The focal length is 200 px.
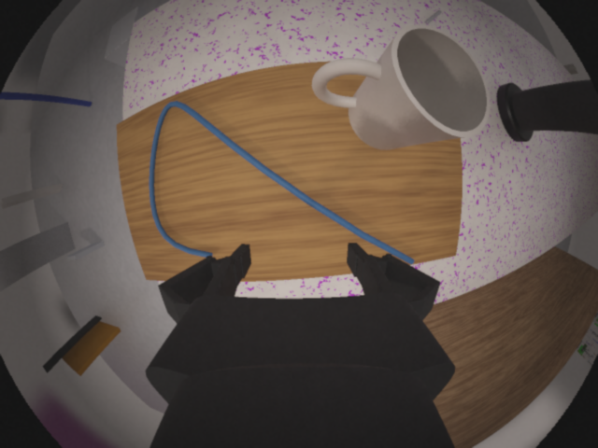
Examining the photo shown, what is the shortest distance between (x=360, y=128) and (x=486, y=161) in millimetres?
186

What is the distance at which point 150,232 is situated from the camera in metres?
0.209

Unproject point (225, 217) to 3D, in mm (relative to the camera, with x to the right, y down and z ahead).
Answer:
(-76, -6, 201)

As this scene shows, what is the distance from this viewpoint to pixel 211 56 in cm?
15.3

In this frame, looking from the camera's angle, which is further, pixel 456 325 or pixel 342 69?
pixel 456 325

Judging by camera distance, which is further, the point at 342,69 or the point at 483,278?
the point at 483,278

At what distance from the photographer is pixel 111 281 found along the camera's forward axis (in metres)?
1.383

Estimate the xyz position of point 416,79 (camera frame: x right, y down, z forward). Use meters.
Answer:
(0.097, -0.119, 0.117)

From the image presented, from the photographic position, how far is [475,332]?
0.401 m

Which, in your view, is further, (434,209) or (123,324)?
(123,324)

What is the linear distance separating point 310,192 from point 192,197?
126 mm

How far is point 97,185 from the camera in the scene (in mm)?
1124

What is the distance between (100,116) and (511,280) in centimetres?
295.4

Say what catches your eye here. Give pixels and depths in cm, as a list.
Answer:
- mug (428, 81): 10.8 cm

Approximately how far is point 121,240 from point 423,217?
6.380ft

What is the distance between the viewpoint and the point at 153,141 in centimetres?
17.3

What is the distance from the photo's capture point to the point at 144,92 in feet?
0.531

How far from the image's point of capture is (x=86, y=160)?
1062 millimetres
